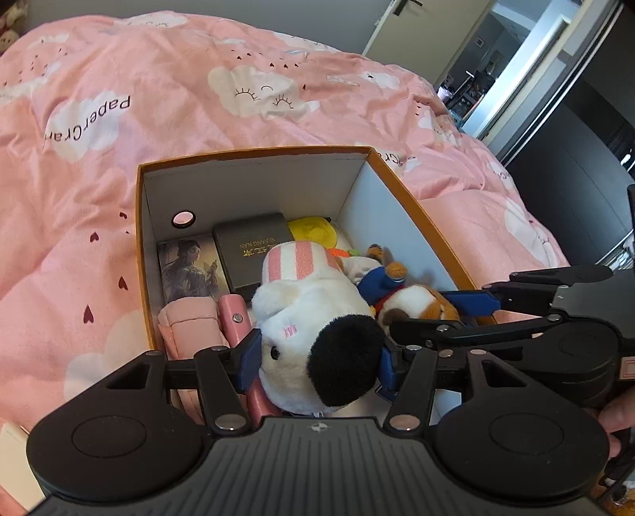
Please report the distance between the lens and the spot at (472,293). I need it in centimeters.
From the viewpoint of this photo, the spot at (472,293) is 18.5cm away.
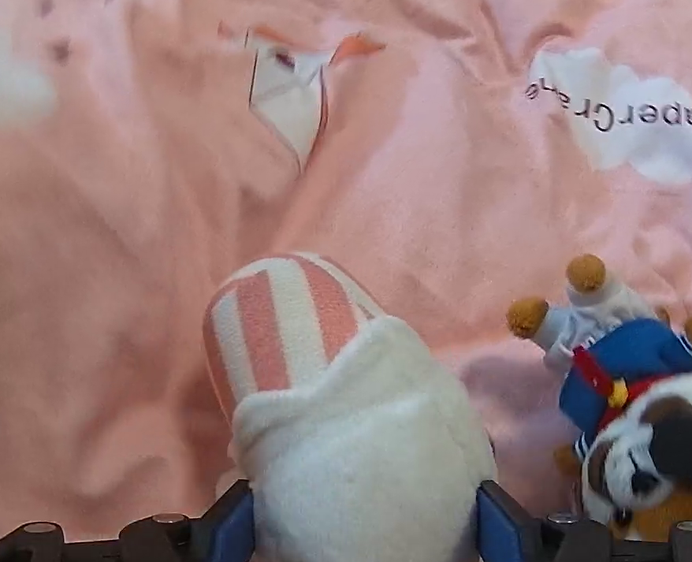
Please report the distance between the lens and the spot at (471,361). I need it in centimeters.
From the viewpoint of this photo, the spot at (471,361) is 24.4cm away.
